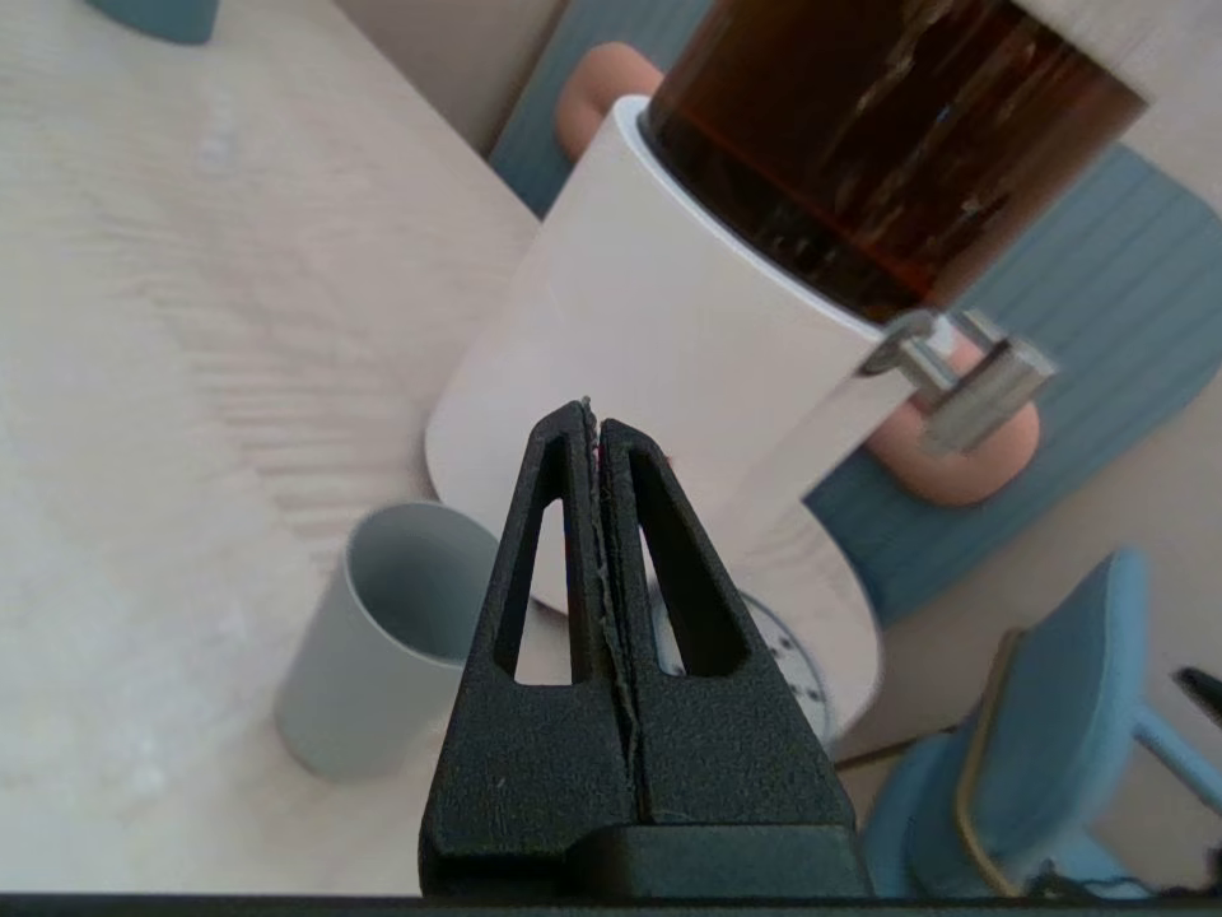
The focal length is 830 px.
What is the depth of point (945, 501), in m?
1.342
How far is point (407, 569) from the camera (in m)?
0.367
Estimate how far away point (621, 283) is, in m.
0.397
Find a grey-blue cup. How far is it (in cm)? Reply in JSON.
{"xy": [371, 685], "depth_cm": 32.2}
